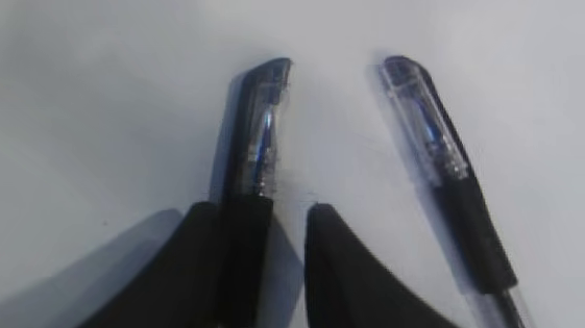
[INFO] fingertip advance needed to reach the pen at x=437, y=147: 1.1 in
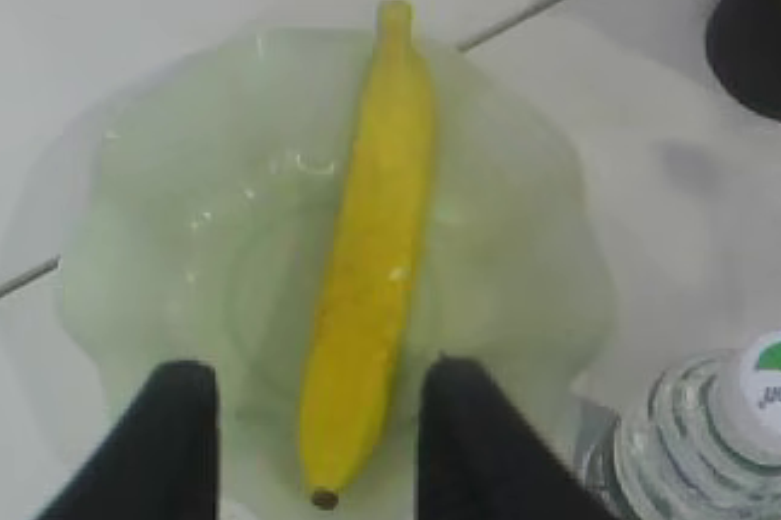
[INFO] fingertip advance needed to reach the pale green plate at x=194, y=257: 14.5 in
